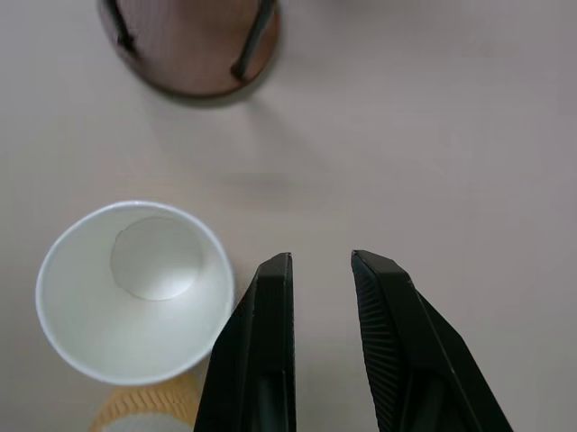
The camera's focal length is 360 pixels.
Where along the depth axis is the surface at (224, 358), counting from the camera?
Estimated at 6.3cm.
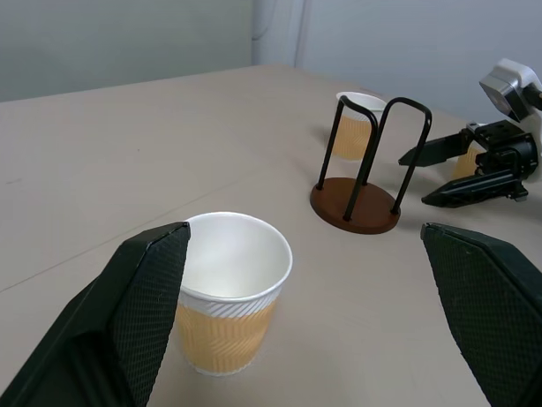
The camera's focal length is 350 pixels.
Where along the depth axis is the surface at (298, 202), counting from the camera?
Estimated at 39.2cm.
